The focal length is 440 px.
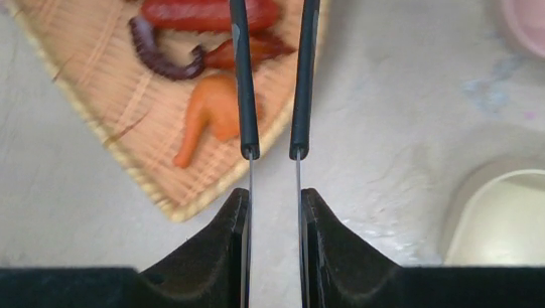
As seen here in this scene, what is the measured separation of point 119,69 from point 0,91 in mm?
126

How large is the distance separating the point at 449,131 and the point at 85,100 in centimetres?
25.6

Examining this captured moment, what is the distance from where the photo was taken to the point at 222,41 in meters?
0.31

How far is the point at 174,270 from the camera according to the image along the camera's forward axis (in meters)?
0.08

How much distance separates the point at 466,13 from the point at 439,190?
0.12 meters

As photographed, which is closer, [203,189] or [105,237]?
[203,189]

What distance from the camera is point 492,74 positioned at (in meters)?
0.28

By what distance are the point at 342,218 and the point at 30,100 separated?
0.891ft

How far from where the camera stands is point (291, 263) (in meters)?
0.34

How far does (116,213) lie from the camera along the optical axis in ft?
1.20

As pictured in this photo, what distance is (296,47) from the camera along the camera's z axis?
28.8 cm

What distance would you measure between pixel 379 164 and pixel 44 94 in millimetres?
273

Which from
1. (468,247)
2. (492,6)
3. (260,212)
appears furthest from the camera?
(260,212)

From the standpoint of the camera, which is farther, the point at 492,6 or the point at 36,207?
the point at 36,207

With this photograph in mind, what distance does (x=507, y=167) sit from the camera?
0.26m

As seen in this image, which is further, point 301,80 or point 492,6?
point 492,6

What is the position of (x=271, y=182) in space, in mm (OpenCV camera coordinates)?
(-1, 21, 329)

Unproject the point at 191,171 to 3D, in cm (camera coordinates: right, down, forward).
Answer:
(-5.7, 1.2, 31.3)

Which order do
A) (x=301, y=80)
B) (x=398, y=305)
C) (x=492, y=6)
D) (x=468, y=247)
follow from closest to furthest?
1. (x=398, y=305)
2. (x=301, y=80)
3. (x=492, y=6)
4. (x=468, y=247)

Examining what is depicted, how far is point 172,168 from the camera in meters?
0.32

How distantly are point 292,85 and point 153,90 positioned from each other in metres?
0.11

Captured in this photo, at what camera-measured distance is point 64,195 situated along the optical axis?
0.37 m

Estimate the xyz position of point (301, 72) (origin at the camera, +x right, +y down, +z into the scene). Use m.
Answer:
(0.009, -0.026, 0.141)
